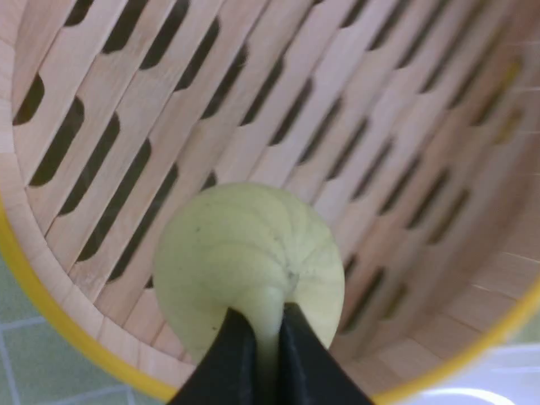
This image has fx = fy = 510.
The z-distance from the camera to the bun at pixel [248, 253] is 126 mm.
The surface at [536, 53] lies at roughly 205 mm from the camera.
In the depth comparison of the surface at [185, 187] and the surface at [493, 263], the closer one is the surface at [185, 187].
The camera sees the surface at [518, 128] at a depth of 214 mm.
